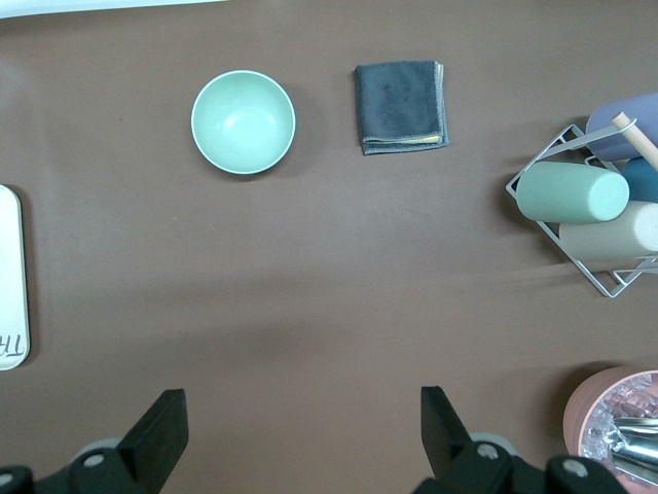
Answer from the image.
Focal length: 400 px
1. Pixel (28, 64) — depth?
560 millimetres
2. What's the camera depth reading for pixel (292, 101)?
566 millimetres
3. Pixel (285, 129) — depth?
541 millimetres
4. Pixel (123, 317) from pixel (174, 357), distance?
93 millimetres
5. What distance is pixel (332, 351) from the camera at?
579 millimetres
